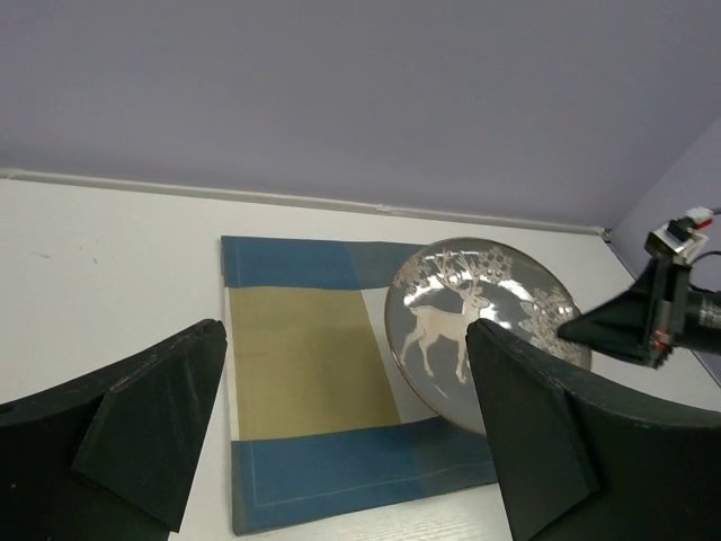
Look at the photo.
> How far does the hand need to go straight ahead to be even with the plate at [441, 327]? Roughly is fine.
Around 16 centimeters
> 27 centimeters forward along the gripper axis — would that still leave it short of the placemat at [305, 384]? Reply YES or NO.
NO
> Am I to the right of the plate at [441, 327], meaning I should slide left? Reply YES or NO.
NO
> Estimate how far the placemat at [305, 384] sits to the left or right of the gripper tips. Roughly is fine.
6 centimeters left
